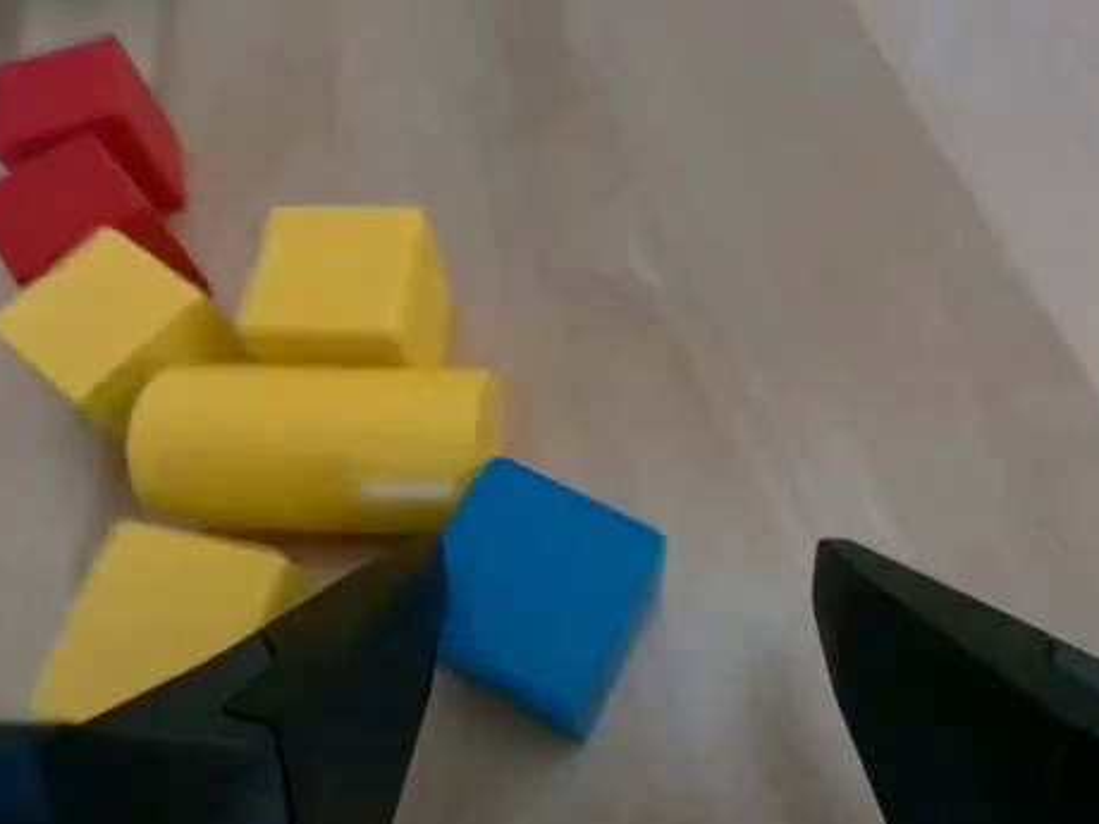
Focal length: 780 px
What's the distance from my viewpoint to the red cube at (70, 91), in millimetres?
172 mm
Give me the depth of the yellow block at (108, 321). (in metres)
0.140 m
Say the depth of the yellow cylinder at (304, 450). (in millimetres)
130 mm
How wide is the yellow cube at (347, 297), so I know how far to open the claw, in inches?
1.5 in
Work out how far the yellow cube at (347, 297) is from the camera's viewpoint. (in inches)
5.4 in
